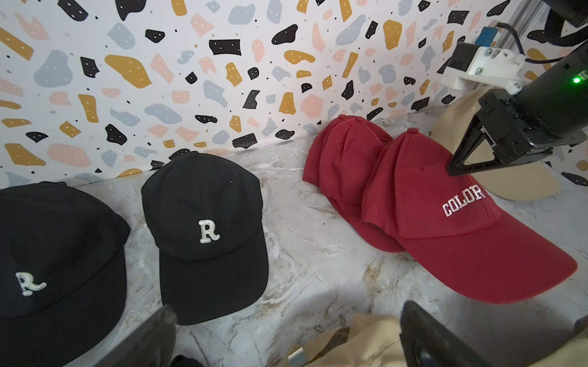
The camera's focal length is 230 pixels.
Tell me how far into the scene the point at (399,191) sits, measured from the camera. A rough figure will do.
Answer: Somewhere near 32 centimeters.
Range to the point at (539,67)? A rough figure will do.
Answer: The point at (539,67) sits about 54 centimeters away.
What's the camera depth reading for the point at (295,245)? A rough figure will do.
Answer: I'd estimate 38 centimeters.
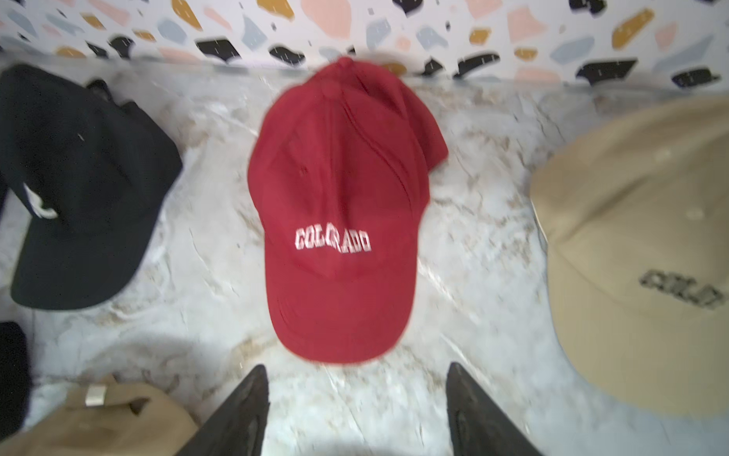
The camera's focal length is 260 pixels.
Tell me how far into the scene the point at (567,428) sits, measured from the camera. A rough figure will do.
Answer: Somewhere near 25 centimeters.
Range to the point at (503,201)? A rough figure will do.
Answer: The point at (503,201) sits about 30 centimeters away.
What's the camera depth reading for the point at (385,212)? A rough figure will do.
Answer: I'd estimate 23 centimeters.
